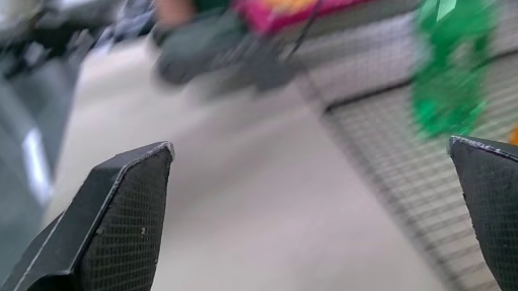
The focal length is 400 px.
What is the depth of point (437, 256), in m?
0.268
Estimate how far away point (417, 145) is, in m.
0.364
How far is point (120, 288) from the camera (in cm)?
6.7
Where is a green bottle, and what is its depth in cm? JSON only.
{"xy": [455, 20], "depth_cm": 31.8}
